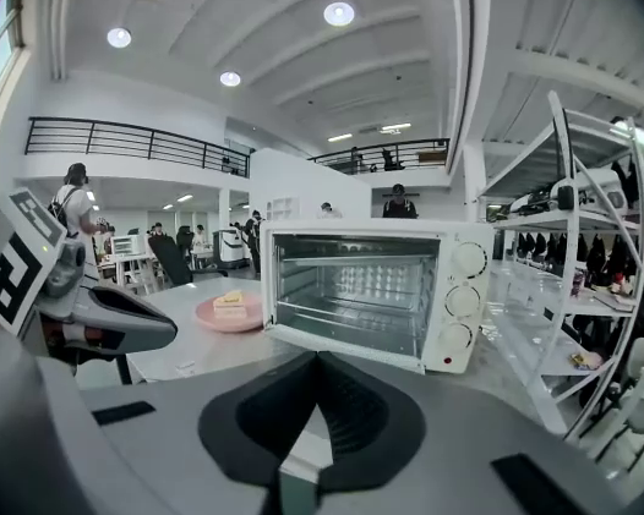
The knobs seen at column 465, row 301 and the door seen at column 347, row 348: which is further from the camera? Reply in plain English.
The door is deeper.
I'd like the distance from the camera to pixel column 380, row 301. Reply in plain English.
I'd say 53.6 centimetres.
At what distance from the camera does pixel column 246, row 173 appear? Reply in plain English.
It's about 563.3 centimetres away.
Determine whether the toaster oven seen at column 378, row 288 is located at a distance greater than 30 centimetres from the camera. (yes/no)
yes
